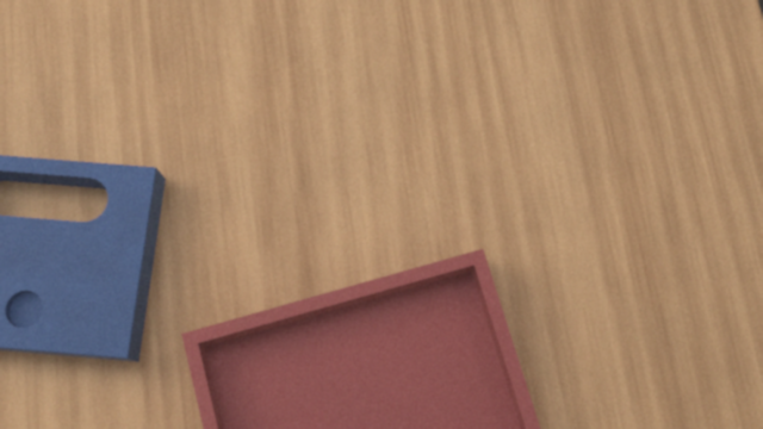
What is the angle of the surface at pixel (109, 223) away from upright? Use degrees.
90°

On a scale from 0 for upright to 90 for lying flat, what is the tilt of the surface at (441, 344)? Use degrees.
90°

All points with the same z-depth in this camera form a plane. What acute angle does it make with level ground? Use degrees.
14°

